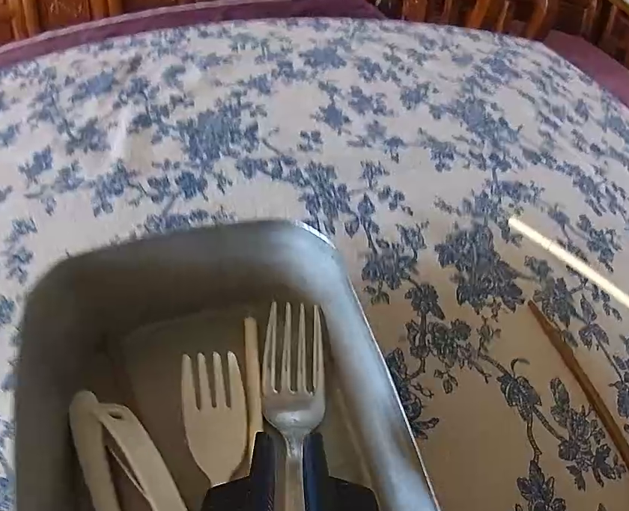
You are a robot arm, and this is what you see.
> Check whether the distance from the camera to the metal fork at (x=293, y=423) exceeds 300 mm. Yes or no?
No.
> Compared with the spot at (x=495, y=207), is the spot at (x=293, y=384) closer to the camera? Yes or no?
Yes.
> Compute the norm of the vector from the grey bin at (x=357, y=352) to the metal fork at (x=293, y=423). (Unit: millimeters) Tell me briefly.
~40 mm
